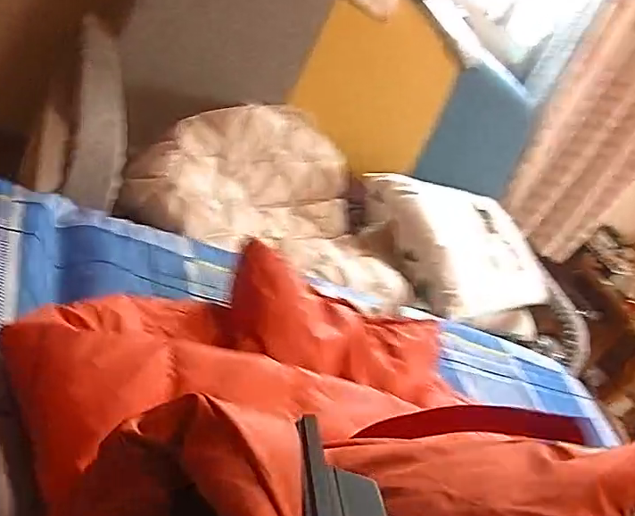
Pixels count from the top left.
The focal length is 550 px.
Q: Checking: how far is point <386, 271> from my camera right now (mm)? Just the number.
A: 934
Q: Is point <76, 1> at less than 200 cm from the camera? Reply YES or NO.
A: YES
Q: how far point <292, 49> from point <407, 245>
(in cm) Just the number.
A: 44.6
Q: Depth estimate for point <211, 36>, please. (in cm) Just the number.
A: 95.2
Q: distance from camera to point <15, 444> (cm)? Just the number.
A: 22.6
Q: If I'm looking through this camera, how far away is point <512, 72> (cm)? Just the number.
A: 159.1
